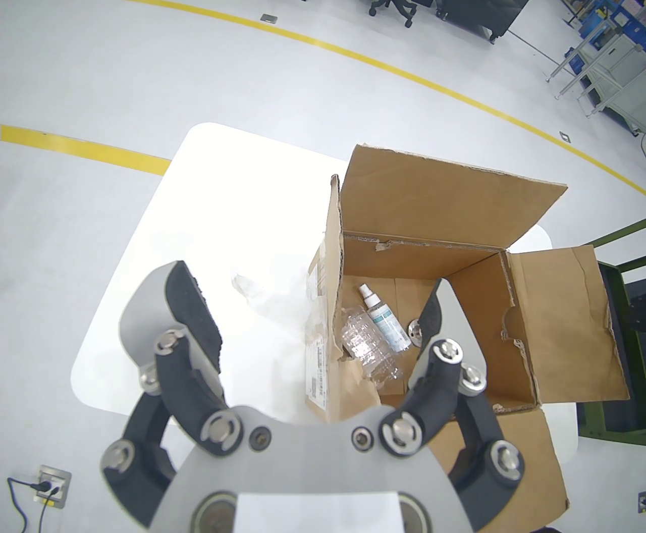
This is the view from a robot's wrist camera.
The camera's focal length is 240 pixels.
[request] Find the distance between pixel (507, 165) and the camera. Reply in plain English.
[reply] Estimated at 1.81 metres.
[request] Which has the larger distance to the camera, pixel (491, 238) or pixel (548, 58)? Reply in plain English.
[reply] It's pixel (548, 58).
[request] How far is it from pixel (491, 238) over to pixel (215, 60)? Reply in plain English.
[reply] That's roughly 1.91 metres.
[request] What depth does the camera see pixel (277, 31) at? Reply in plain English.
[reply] It's roughly 1.69 metres from the lens.
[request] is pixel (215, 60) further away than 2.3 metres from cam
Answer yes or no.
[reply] No
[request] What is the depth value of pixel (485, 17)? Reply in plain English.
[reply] About 2.31 metres from the camera.
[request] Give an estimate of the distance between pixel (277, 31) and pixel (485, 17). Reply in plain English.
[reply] Around 2.42 metres.
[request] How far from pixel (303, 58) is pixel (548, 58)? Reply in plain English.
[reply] They're about 3.73 metres apart.
